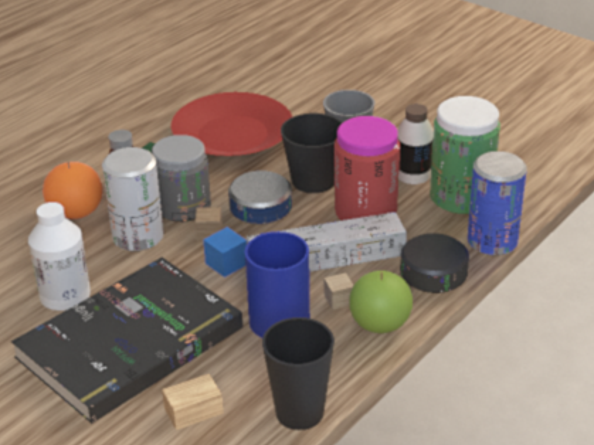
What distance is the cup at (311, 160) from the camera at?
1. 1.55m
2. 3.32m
1.
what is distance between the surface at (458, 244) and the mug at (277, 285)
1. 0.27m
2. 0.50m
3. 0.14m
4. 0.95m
1.
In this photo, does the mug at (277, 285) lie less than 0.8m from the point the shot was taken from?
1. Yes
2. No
2.
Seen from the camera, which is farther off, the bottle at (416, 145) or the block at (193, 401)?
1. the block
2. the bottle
2.
